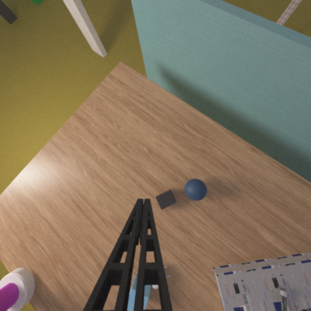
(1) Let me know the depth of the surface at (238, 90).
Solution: 334 millimeters.
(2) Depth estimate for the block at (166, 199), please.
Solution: 292 millimeters.
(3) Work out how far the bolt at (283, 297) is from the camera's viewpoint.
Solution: 230 millimeters.
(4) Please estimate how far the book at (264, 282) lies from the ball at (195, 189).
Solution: 238 millimeters.
